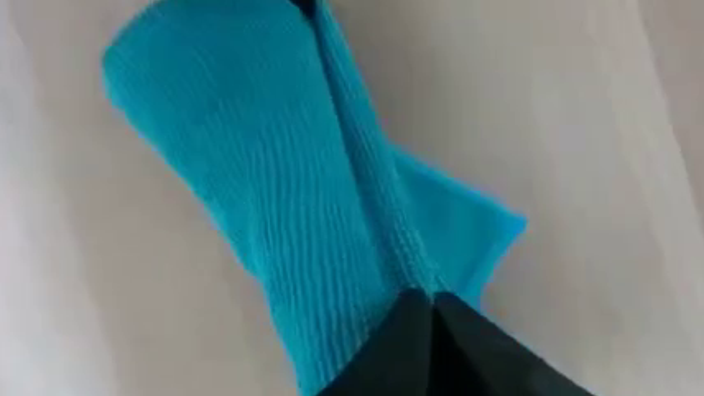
The range from the camera to the spot at pixel (x=61, y=207) is 7.4 in.
The range from the camera to the spot at pixel (x=88, y=258) is 7.3 in.
The range from the camera to the spot at pixel (x=639, y=109) is 6.2 in.
The range from the camera to the spot at pixel (x=400, y=340) is 3.1 in.
The range from the camera to the spot at pixel (x=30, y=321) is 7.5 in.
The range from the camera to the spot at pixel (x=127, y=235) is 7.2 in.
The photo places the spot at pixel (x=138, y=147) at a depth of 7.2 in.
The distance of the spot at pixel (x=30, y=321) from the spot at pixel (x=88, y=258) is about 1.3 in.
